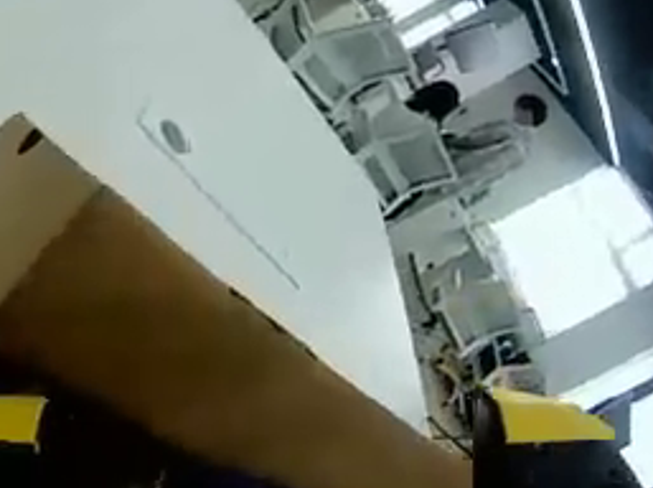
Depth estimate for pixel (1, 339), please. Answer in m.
0.086 metres

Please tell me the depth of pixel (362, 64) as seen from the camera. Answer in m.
2.594 metres

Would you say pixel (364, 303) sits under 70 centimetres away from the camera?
No

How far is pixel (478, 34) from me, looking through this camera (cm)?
350.1 centimetres

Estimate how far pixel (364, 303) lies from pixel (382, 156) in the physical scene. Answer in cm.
243.6 centimetres

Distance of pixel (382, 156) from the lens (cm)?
321.5 centimetres

